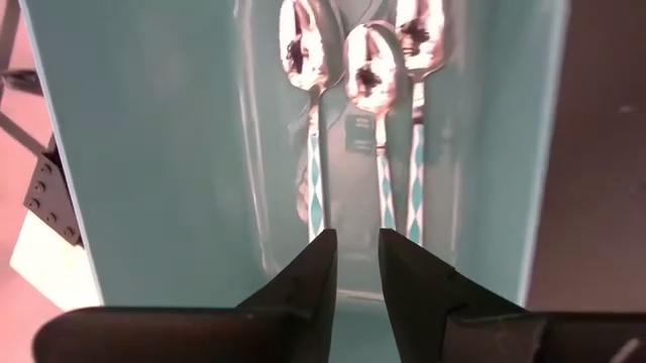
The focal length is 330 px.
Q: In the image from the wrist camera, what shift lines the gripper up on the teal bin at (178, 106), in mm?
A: 92mm to the left / 35mm up
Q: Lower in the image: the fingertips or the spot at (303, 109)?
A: the fingertips
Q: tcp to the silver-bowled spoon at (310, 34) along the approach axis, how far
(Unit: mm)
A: about 102mm
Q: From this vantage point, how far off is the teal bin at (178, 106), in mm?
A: about 180mm
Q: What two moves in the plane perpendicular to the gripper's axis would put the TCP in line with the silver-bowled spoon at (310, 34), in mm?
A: 19mm to the left / 72mm up
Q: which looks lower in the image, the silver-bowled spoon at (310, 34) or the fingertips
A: the fingertips
